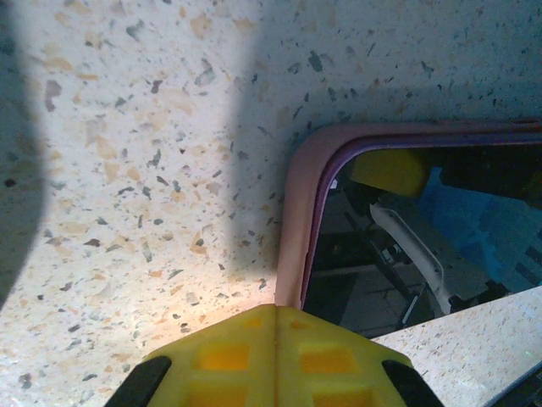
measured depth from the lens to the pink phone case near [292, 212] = 83 mm
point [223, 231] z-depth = 83 mm
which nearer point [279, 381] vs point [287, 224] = Point [279, 381]
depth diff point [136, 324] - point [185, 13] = 20 mm
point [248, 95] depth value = 72 mm
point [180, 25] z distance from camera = 61 mm
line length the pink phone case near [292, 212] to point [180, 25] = 47 mm
